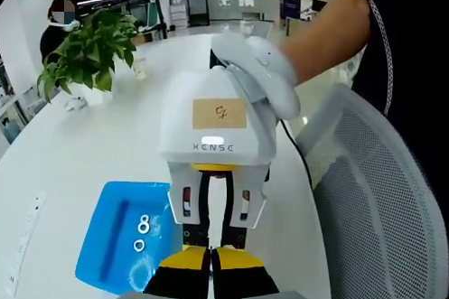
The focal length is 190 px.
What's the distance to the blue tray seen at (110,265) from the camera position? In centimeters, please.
The camera is 23.1 centimeters from the blue tray seen at (110,265).

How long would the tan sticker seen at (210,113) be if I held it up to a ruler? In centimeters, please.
2.5 centimeters end to end.

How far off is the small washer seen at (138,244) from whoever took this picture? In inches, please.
I'd estimate 10.1 inches.

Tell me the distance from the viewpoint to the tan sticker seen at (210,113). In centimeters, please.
Roughly 8.8 centimeters.

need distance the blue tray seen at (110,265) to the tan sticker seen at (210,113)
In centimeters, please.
That's roughly 27.6 centimeters.

